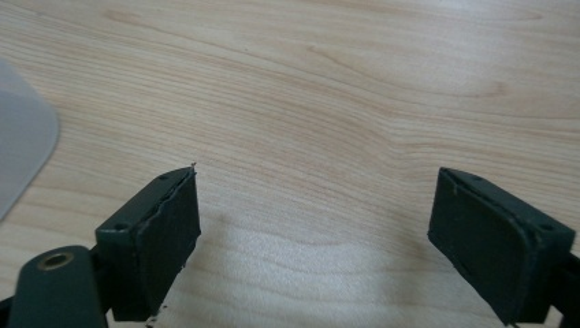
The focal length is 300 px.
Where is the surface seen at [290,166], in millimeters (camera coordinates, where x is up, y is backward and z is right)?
(0, -121, 1)

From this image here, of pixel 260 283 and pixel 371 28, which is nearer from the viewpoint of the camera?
pixel 260 283

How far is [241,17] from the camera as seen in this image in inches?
6.47

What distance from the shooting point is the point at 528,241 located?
0.060 meters

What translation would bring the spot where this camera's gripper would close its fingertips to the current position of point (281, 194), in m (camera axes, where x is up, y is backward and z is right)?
(-0.003, -0.003, -0.012)

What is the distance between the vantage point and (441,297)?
98 millimetres

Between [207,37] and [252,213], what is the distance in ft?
0.332

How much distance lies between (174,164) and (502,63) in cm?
16.6

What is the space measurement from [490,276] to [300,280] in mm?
55

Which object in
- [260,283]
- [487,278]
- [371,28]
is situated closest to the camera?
[487,278]

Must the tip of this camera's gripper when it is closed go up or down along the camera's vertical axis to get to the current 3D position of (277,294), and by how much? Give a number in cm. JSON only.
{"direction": "down", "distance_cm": 3.5}

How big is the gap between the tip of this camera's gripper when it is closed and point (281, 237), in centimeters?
2.2

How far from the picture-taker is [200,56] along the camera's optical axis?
15.0 centimetres

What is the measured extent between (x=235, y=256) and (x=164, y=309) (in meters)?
0.028

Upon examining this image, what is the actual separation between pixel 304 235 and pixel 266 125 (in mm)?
51

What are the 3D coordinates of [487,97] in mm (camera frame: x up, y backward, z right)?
(32, -139, 94)

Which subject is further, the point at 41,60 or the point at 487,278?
the point at 41,60

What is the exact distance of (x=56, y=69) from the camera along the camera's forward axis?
14.5 centimetres

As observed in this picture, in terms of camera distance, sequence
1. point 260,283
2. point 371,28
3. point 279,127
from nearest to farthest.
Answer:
point 260,283
point 279,127
point 371,28

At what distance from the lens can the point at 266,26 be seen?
0.528 feet

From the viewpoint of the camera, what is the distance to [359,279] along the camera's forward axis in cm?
10.1

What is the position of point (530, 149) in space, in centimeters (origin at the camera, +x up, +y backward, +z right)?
(0.7, -12.6, 10.3)

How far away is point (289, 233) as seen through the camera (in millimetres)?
108

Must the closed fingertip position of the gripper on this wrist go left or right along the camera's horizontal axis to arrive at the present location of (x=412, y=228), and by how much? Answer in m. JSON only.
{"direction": "right", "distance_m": 0.037}

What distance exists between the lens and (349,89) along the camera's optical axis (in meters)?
0.141

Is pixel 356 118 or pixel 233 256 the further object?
pixel 356 118
